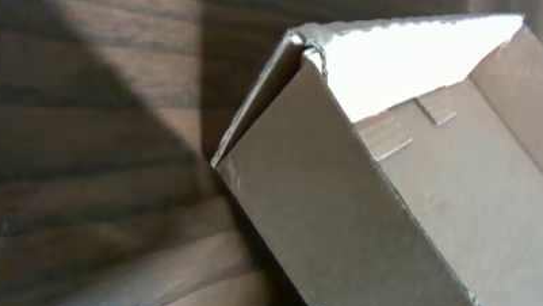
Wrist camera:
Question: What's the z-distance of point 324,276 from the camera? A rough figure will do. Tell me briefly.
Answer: Looking through the camera, point 324,276 is about 10 cm away.

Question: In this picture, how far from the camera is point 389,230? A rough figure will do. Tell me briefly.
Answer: The range from the camera to point 389,230 is 9 cm.

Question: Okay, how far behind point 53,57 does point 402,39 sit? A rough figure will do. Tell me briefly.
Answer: Point 402,39 is farther from the camera than point 53,57 by 5 cm.

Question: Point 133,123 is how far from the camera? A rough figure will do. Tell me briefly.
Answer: The range from the camera to point 133,123 is 9 cm.

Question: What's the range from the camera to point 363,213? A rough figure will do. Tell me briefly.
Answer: The camera sees point 363,213 at a depth of 9 cm.

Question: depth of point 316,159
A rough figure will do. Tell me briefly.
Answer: From where the picture was taken, point 316,159 is about 9 cm away.

